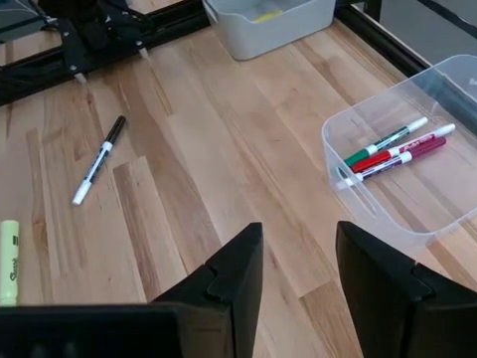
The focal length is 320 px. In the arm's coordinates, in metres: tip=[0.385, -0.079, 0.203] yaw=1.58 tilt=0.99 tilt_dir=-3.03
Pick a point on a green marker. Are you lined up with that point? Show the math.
Green marker: at (9, 227)
Going straight down, the gripper lands at: (322, 340)
Offset right in the image ≈ -0.341 m
Offset up in the image ≈ 0.116 m
Image right, in the arm's axes = (cos(yaw), sin(yaw)) = (cos(1.58), sin(1.58)) = (-0.009, 1.000)
Image up, in the arm's axes = (-sin(yaw), cos(yaw)) = (-1.000, -0.009)
Move = offset right * image right + offset up * image up = -0.341 * (-0.009, 1.000) + 0.116 * (-1.000, -0.009) = (-0.113, -0.342) m
Target = tip + move = (0.385, -0.079) + (-0.113, -0.342) = (0.272, -0.421) m
Distance to move = sqrt((-0.113)^2 + (-0.342)^2) = 0.360 m
Lined up (within 0.02 m)? 0.360 >= 0.02, so no
